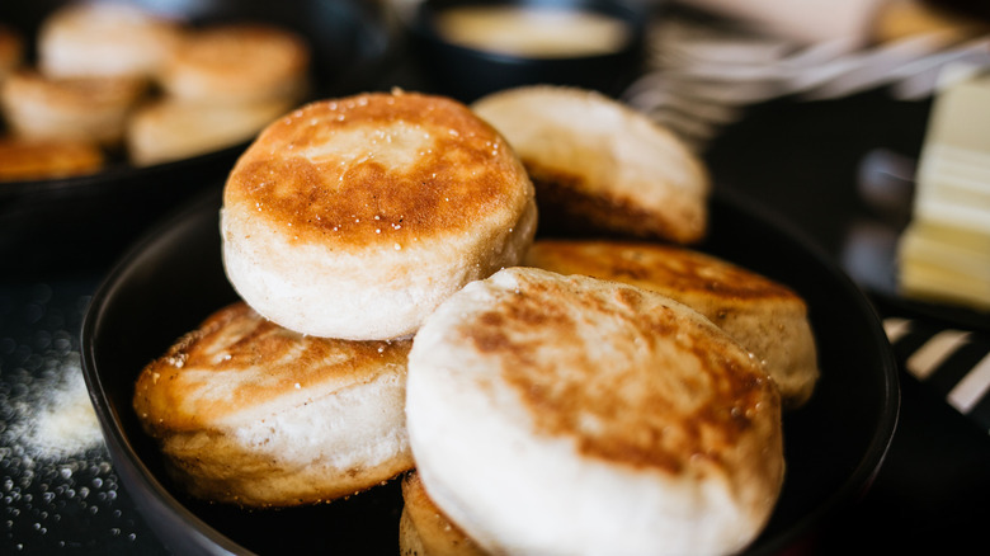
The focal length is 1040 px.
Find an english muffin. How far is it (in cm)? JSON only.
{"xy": [371, 213], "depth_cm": 27.3}
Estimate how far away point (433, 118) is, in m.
0.32
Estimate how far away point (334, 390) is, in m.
0.28
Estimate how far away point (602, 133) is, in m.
0.36
